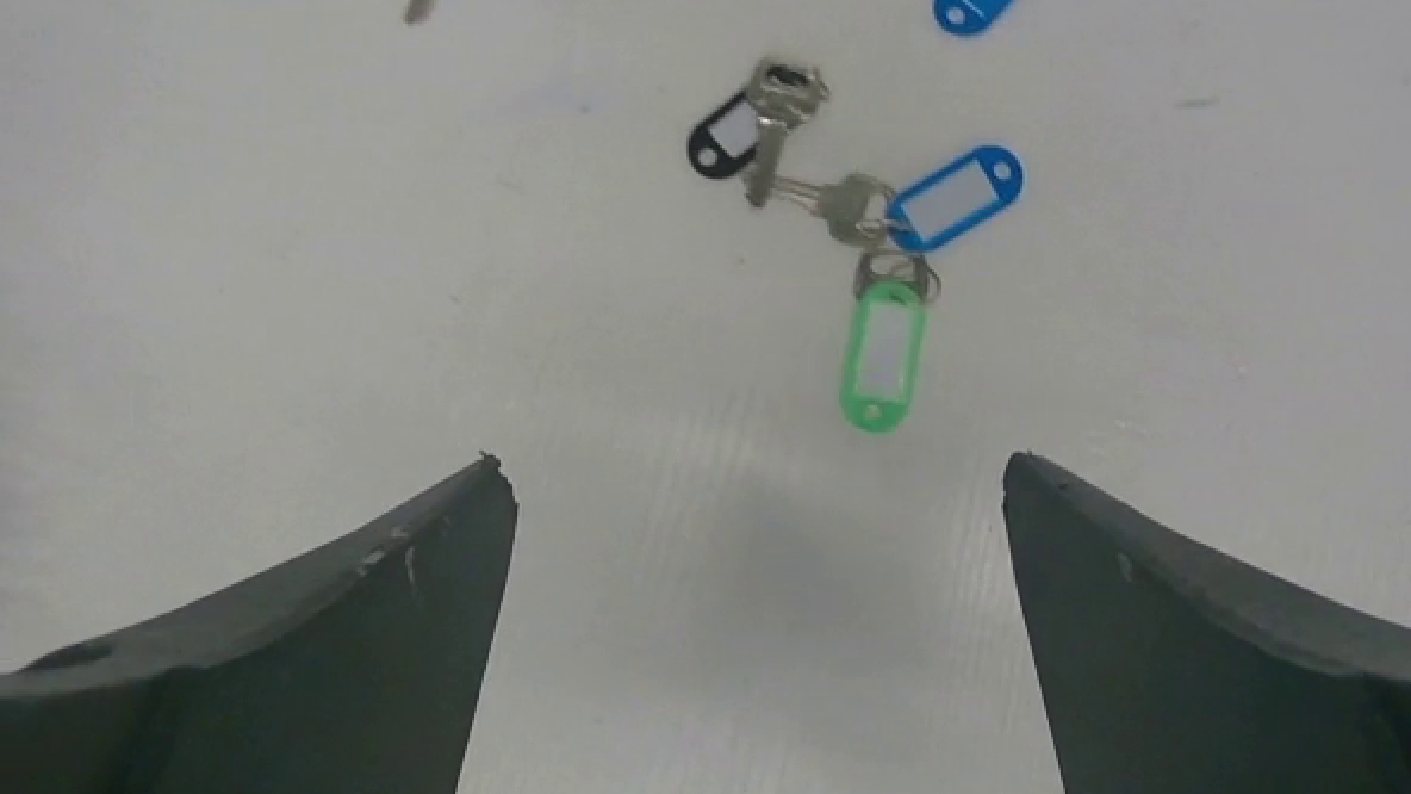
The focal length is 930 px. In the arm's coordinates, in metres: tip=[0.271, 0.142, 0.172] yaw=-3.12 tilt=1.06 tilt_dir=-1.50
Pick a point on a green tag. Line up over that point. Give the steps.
Green tag: at (883, 354)
Where the gripper would land: (802, 503)
Gap right in the image ≈ 0.027 m
Gap up in the image ≈ 0.047 m
Image right, in the arm's axes = (cos(yaw), sin(yaw)) = (cos(-3.12), sin(-3.12)) = (-1.000, -0.022)
Image up, in the arm's axes = (-sin(yaw), cos(yaw)) = (0.022, -1.000)
Move = gap right × image right + gap up × image up = 0.027 × (-1.000, -0.022) + 0.047 × (0.022, -1.000) = (-0.026, -0.048) m
New position = tip + move = (0.271, 0.142) + (-0.026, -0.048) = (0.245, 0.094) m
Length of the move = √((-0.026)² + (-0.048)²) = 0.055 m
Lined up before moving (within 0.02 m)? 0.055 ≥ 0.02, so no
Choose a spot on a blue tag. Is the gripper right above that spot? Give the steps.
Blue tag: at (954, 199)
Where the gripper would land: (802, 503)
Gap right in the image ≈ 0.051 m
Gap up in the image ≈ 0.099 m
Image right, in the arm's axes = (cos(yaw), sin(yaw)) = (cos(-3.12), sin(-3.12)) = (-1.000, -0.022)
Image up, in the arm's axes = (-sin(yaw), cos(yaw)) = (0.022, -1.000)
Move = gap right × image right + gap up × image up = 0.051 × (-1.000, -0.022) + 0.099 × (0.022, -1.000) = (-0.049, -0.100) m
New position = tip + move = (0.271, 0.142) + (-0.049, -0.100) = (0.222, 0.042) m
Length of the move = √((-0.049)² + (-0.100)²) = 0.111 m
Lined up (within 0.02 m)? 0.111 ≥ 0.02, so no
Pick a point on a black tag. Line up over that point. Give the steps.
Black tag: at (723, 141)
Where the gripper would land: (802, 503)
Gap right in the image ≈ -0.025 m
Gap up in the image ≈ 0.122 m
Image right, in the arm's axes = (cos(yaw), sin(yaw)) = (cos(-3.12), sin(-3.12)) = (-1.000, -0.022)
Image up, in the arm's axes = (-sin(yaw), cos(yaw)) = (0.022, -1.000)
Move = gap right × image right + gap up × image up = -0.025 × (-1.000, -0.022) + 0.122 × (0.022, -1.000) = (0.028, -0.121) m
New position = tip + move = (0.271, 0.142) + (0.028, -0.121) = (0.299, 0.021) m
Length of the move = √(0.028² + (-0.121)²) = 0.124 m
Lined up before moving (within 0.02 m)? 0.124 ≥ 0.02, so no
